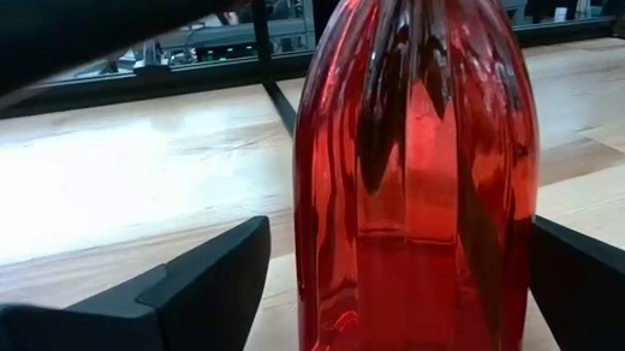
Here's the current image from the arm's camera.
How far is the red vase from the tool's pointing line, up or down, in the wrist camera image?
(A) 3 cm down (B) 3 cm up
B

